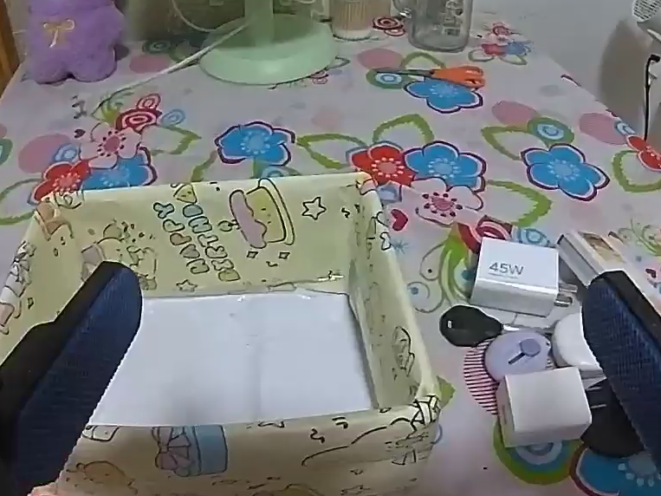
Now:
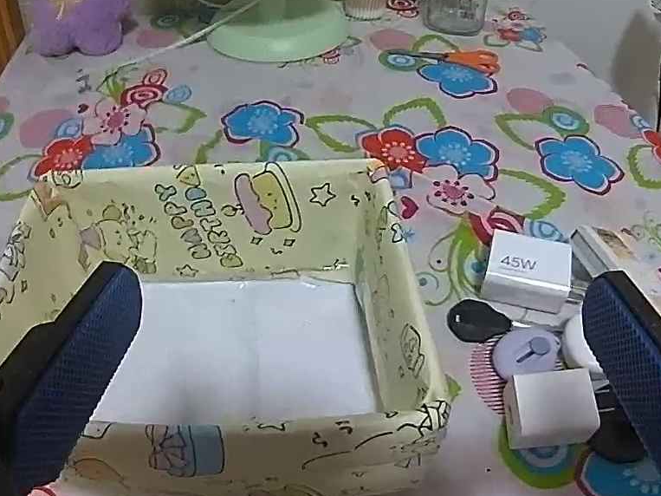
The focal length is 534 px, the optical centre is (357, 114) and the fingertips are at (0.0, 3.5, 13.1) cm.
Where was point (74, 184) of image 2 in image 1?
[76, 204]
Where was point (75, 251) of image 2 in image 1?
[78, 269]
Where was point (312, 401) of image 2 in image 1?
[310, 404]
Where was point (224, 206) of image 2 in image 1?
[220, 222]
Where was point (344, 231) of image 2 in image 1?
[336, 244]
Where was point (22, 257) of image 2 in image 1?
[28, 274]
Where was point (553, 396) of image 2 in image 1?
[545, 395]
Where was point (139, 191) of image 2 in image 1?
[137, 209]
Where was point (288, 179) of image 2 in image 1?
[281, 194]
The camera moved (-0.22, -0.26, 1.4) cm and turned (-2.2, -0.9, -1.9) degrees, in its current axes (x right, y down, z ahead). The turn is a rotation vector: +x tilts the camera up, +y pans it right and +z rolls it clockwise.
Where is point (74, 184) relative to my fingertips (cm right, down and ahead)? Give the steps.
Same point in image 1: (76, 204)
Lens distortion: too large to triangulate
Depth ~ 26.7 cm
Right of the camera ~ -15.9 cm
Down from the camera ~ 3.9 cm
From the fingertips = (right, down, depth) - fingertips = (-15.9, 3.9, 26.7) - (0.0, 3.5, 13.1) = (-15.9, 0.4, 13.6) cm
Between the fingers? no
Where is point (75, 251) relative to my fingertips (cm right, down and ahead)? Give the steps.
Same point in image 1: (78, 269)
Lens distortion: too large to triangulate
Depth ~ 27.7 cm
Right of the camera ~ -16.7 cm
Down from the camera ~ 8.1 cm
From the fingertips = (right, down, depth) - fingertips = (-16.7, 8.1, 27.7) - (0.0, 3.5, 13.1) = (-16.7, 4.6, 14.6) cm
Between the fingers? no
